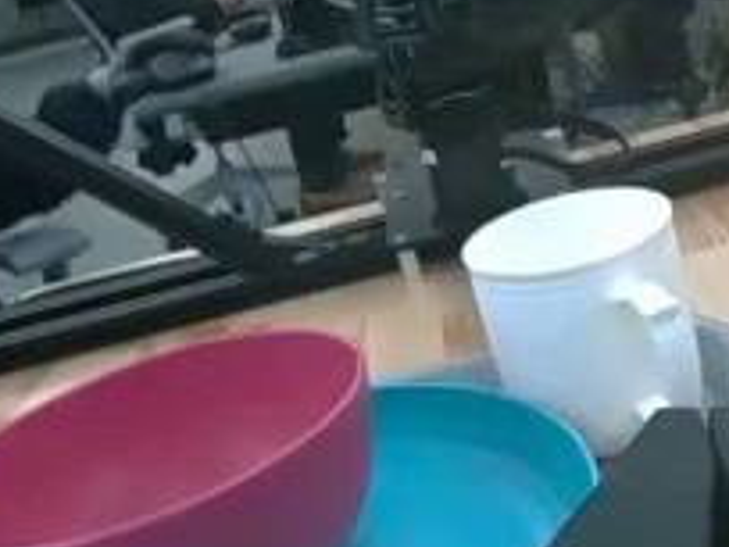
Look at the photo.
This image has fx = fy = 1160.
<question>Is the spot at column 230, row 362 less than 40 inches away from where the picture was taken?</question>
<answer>Yes.</answer>
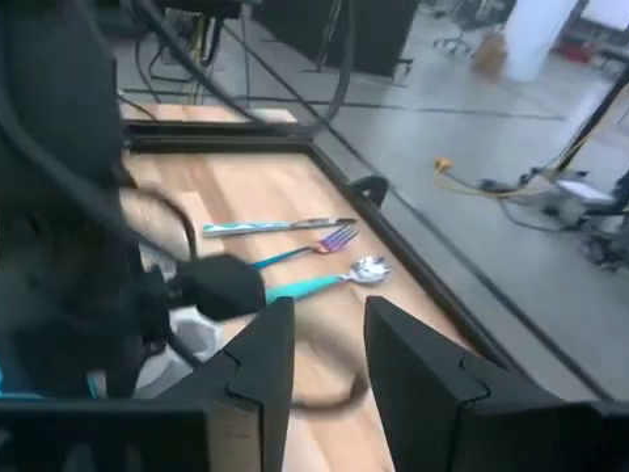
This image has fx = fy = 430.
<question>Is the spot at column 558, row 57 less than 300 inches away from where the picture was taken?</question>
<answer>Yes.</answer>
